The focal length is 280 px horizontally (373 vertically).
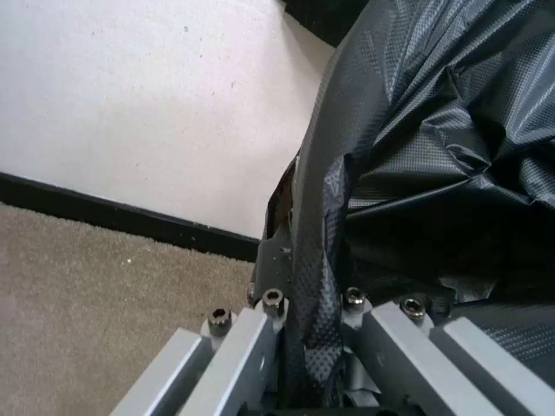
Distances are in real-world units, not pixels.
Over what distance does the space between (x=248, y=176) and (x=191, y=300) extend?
21.0 centimetres

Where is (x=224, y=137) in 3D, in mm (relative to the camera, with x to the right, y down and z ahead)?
(-91, -94, 481)

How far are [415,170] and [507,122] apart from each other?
5.0 cm

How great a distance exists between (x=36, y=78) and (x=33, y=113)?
0.157 feet

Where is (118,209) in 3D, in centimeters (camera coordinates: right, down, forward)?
(-30.1, -0.2, 52.7)

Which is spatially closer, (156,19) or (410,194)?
(410,194)

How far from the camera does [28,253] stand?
0.467 m

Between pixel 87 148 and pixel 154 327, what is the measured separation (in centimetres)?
25.2

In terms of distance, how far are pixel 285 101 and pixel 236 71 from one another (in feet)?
0.284

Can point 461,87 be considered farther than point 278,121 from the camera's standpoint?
No

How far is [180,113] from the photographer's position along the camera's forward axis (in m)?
0.448

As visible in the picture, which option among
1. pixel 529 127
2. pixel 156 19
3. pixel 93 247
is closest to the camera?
pixel 529 127

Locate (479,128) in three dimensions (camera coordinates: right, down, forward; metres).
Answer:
(0.115, -0.035, 0.160)

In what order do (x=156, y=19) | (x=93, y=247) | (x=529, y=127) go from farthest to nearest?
1. (x=93, y=247)
2. (x=156, y=19)
3. (x=529, y=127)

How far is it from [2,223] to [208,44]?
430mm

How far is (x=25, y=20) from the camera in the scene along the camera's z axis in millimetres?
358

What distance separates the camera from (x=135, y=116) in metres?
0.443

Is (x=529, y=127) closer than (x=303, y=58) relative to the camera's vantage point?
Yes

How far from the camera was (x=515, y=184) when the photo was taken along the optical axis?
0.520ft

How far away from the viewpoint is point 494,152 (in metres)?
0.158

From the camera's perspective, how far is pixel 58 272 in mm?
471

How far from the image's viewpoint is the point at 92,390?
15.90 inches

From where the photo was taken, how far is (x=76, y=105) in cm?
42.2
